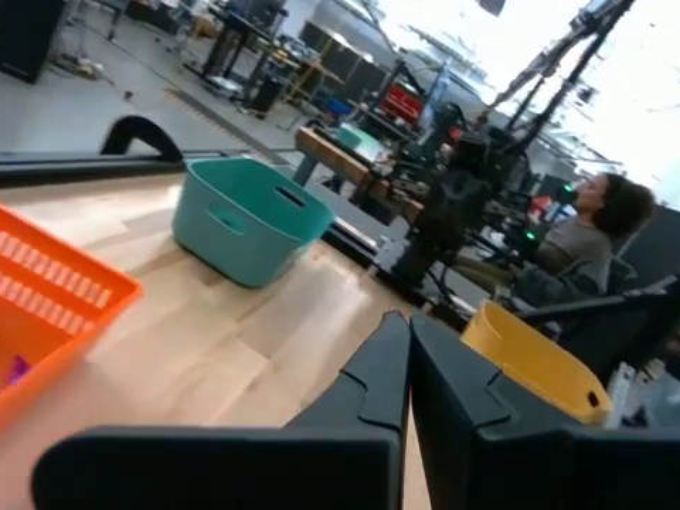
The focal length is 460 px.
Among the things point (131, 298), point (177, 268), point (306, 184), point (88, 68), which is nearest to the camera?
point (131, 298)

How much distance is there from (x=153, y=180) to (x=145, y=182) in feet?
0.060

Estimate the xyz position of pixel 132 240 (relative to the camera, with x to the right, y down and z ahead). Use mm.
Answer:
(-202, -15, 461)

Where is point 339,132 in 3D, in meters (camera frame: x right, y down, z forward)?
(0.000, -0.564, 2.120)

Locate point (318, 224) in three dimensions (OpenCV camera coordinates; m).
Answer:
(-0.029, -0.042, 0.638)

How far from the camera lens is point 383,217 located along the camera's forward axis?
1797 millimetres

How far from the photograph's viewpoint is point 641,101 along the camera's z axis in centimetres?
428.4

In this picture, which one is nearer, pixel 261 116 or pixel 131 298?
pixel 131 298

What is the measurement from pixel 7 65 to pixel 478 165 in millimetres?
3561

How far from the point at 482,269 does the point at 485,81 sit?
359.8cm

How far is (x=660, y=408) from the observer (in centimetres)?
246.5

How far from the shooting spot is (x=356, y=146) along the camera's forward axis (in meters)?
2.074

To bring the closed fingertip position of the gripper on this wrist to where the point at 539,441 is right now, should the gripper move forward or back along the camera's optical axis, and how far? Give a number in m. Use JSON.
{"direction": "back", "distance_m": 0.065}

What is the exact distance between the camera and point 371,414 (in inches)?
2.40

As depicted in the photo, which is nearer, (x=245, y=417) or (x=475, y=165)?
(x=245, y=417)

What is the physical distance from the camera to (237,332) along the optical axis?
42.4 cm

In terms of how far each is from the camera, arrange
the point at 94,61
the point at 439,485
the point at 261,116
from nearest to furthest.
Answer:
the point at 439,485
the point at 94,61
the point at 261,116

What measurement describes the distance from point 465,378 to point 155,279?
1.317 ft

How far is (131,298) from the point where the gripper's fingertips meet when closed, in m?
0.235

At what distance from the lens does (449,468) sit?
2.79 inches

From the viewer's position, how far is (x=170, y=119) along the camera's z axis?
13.281 ft

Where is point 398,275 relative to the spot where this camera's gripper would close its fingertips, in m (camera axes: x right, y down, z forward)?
(0.080, 0.014, 0.646)

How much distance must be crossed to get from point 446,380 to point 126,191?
0.542 metres

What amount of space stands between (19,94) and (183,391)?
3.301 metres

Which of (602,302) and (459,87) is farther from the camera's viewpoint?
(459,87)

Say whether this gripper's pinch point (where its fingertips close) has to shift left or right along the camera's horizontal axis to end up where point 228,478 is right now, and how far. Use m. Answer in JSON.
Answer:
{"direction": "left", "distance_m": 0.026}

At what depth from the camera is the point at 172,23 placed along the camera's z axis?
6.078 metres
